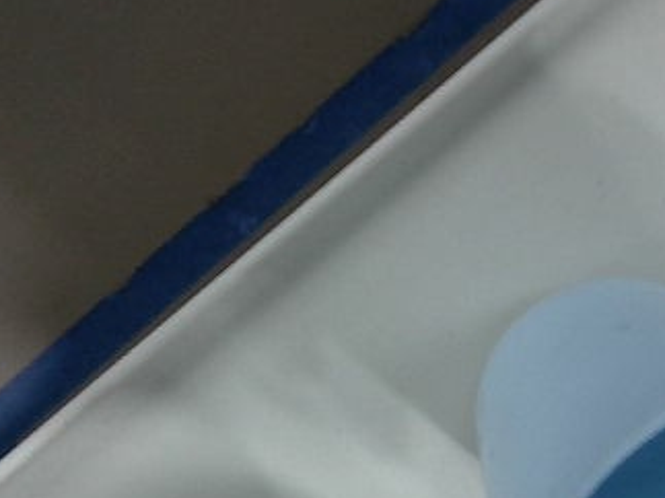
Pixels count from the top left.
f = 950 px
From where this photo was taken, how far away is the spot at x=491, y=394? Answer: The estimated depth of the spot at x=491, y=394 from the camera is 19.1 cm.
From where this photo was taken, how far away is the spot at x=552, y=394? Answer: The estimated depth of the spot at x=552, y=394 from the camera is 16.2 cm.
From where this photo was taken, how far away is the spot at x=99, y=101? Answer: The estimated depth of the spot at x=99, y=101 from the camera is 19.1 cm.
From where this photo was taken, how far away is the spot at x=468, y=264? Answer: The estimated depth of the spot at x=468, y=264 from the camera is 19.9 cm.
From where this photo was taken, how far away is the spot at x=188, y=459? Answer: The estimated depth of the spot at x=188, y=459 from the camera is 20.6 cm.
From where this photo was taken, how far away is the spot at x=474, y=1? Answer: The estimated depth of the spot at x=474, y=1 from the camera is 19.0 cm.
